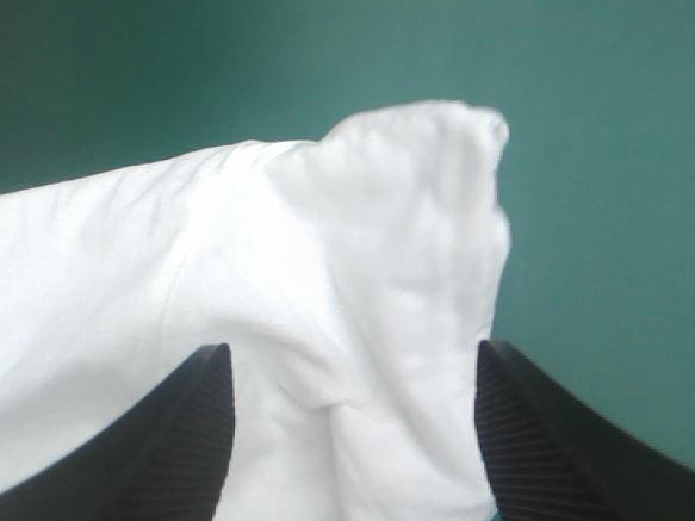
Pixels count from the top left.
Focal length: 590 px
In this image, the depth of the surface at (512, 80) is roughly 22 centimetres.
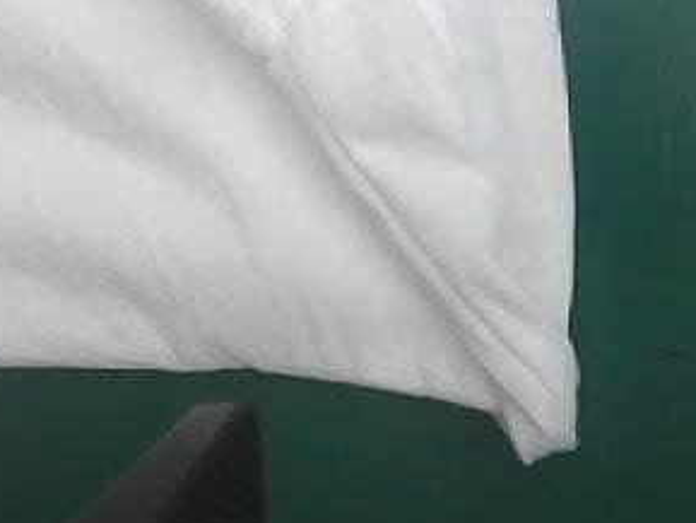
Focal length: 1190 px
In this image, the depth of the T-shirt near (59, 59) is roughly 25 centimetres.
